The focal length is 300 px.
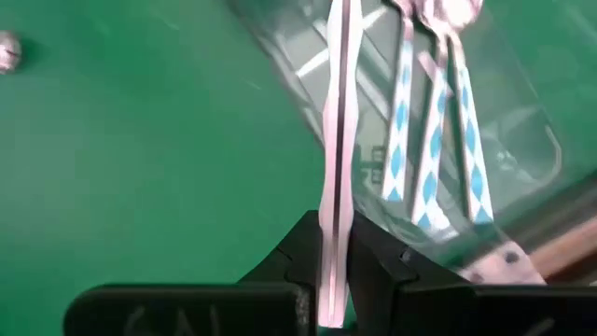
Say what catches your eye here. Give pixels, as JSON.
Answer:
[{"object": "thin pale spoon handle", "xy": [336, 187]}]

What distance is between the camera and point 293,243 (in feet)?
0.253

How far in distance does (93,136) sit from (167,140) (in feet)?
0.226

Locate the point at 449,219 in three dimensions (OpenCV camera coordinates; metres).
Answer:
(0.119, 0.040, 0.239)

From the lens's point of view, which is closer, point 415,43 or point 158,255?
point 415,43

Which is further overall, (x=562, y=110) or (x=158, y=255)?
(x=158, y=255)

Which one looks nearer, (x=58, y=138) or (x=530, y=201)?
(x=530, y=201)

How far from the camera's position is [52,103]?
0.871ft

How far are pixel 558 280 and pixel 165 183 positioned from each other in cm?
32.6

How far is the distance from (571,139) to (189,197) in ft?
1.005

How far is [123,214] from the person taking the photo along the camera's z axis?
272 mm

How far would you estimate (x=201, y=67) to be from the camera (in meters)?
0.249

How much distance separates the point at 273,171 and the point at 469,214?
0.160 m

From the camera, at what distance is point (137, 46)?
253 millimetres

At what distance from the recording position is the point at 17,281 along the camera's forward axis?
29.0 cm

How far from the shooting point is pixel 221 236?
266 mm

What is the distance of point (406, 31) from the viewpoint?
22.5cm

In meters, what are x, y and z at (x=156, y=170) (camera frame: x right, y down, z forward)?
(-0.125, 0.001, 0.264)
